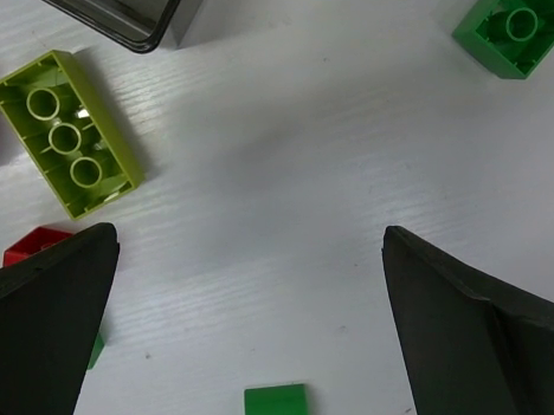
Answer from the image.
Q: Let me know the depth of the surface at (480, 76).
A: Approximately 209 mm.
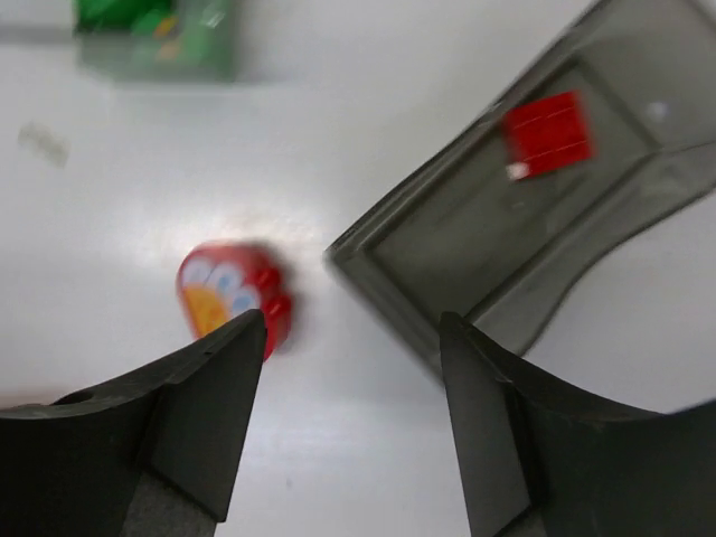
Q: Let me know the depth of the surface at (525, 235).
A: Approximately 222 mm.
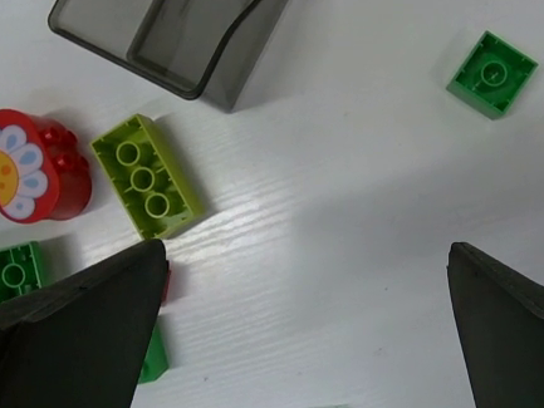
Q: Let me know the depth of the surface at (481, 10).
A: Approximately 256 mm.
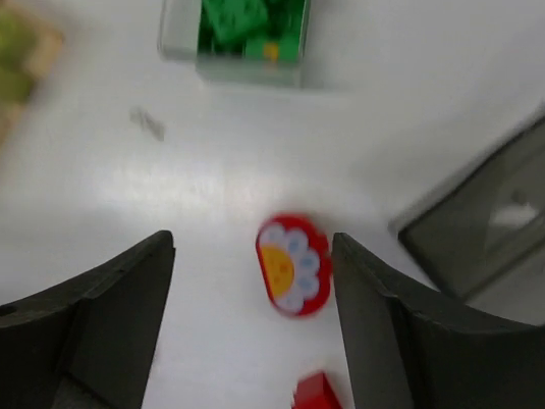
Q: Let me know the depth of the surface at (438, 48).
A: Approximately 256 mm.
